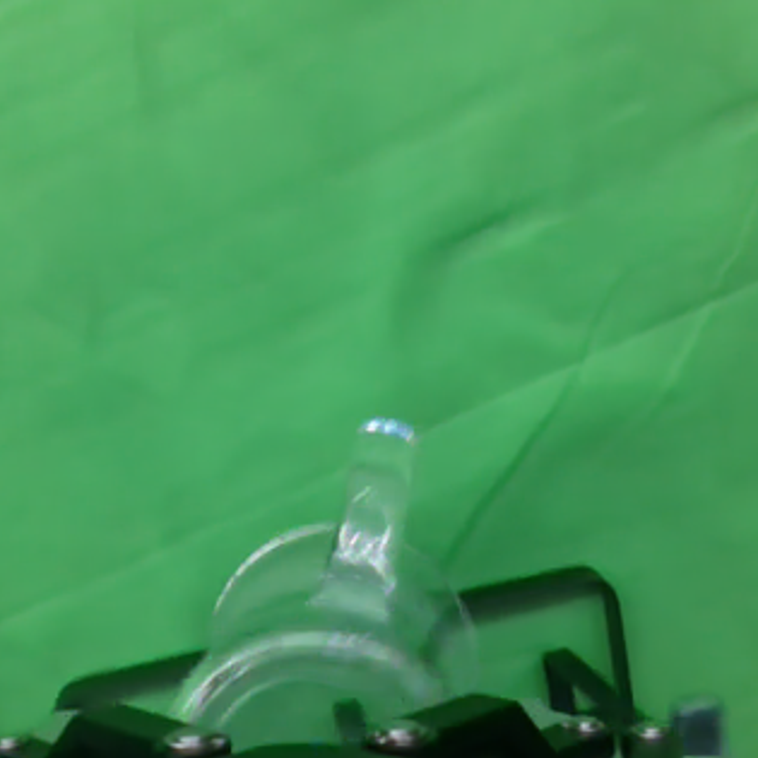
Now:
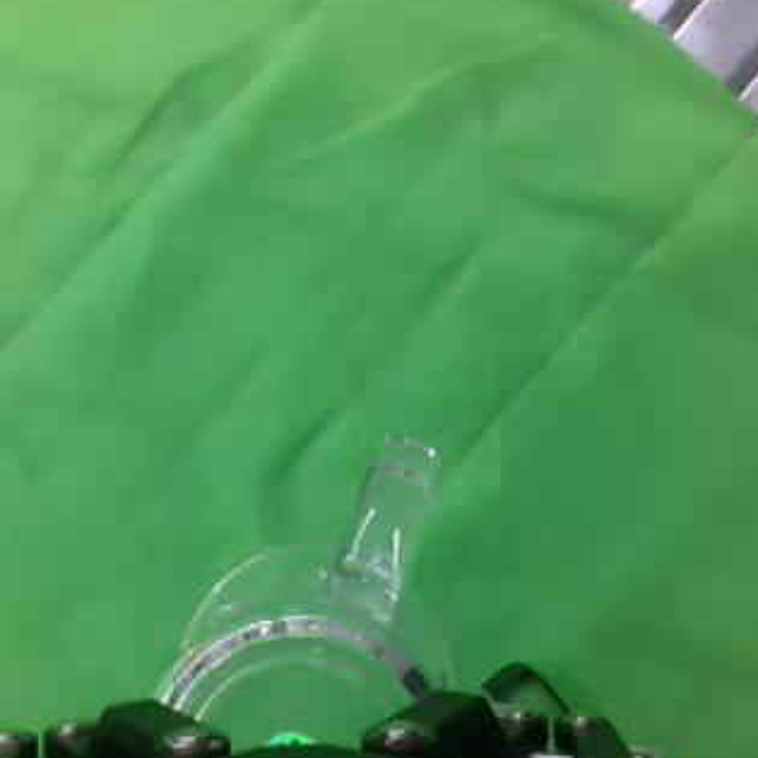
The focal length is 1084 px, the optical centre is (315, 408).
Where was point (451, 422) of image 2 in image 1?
[665, 277]
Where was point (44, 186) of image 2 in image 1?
out of view
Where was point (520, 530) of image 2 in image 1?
[679, 434]
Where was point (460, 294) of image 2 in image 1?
[753, 135]
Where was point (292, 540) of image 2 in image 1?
[428, 337]
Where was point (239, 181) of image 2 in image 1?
out of view
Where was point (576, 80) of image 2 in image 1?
out of view
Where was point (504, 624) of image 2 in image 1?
[610, 526]
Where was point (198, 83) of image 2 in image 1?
out of view
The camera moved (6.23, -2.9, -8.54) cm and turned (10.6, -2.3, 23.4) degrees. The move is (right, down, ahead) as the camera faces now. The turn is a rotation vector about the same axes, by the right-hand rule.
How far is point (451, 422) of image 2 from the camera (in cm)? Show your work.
Same point in image 1: (665, 277)
Lens distortion: small
Corrected for the turn = (665, 277) rotated by (-10.6, 2.3, -23.4) degrees = (666, 336)
Parallax in x = 666 - 451 = 215 px
Pixels from centre = 666 - 315 = 351 px
Depth = (focal length · move right - pixels from centre · move ahead) / parallax = (1084 · 6.23 - 351 · (-8.54)) / 215 = (6753.32 - (-2997.54)) / 215 = 9750.86 / 215 = 45.4 cm
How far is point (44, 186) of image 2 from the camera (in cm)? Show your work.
Same point in image 1: out of view, so can't triangulate
Depth ≈ 43.2 cm
